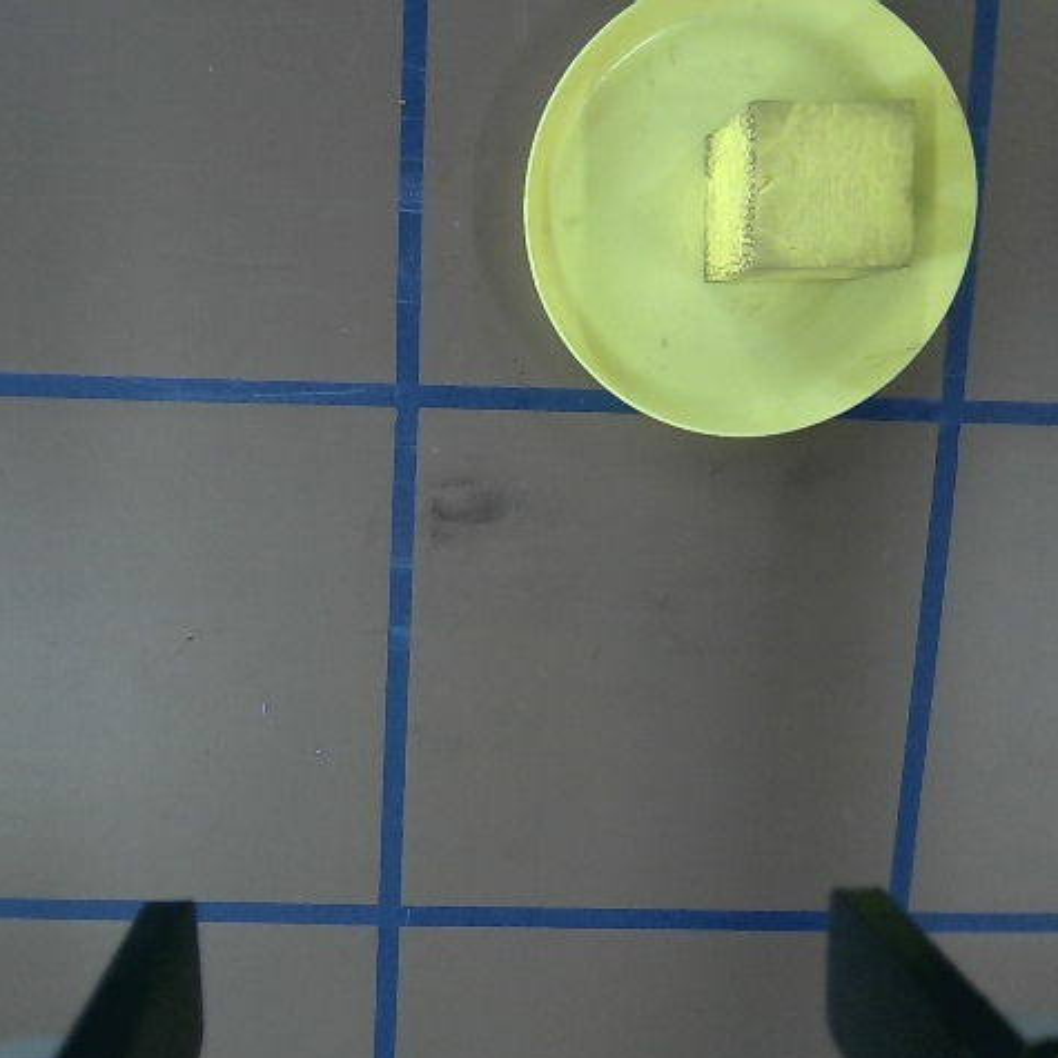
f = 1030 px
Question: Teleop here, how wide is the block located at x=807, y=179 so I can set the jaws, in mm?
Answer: 78 millimeters.

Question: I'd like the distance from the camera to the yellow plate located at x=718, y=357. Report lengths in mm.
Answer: 441 millimeters.

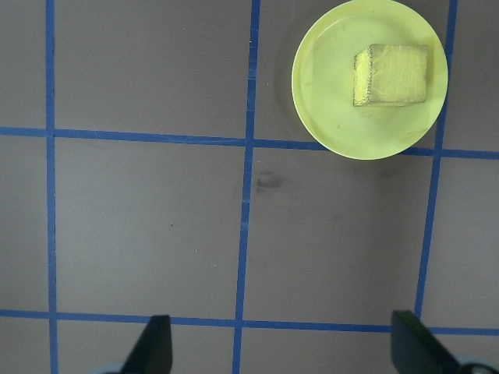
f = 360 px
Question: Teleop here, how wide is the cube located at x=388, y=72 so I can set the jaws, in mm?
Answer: 78 millimeters.

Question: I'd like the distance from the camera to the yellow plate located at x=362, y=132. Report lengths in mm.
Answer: 446 millimeters.

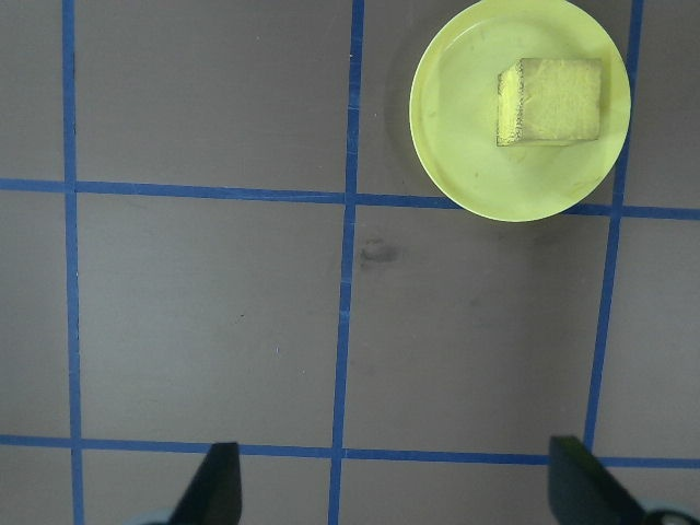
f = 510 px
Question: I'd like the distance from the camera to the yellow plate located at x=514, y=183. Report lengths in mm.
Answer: 443 millimeters.

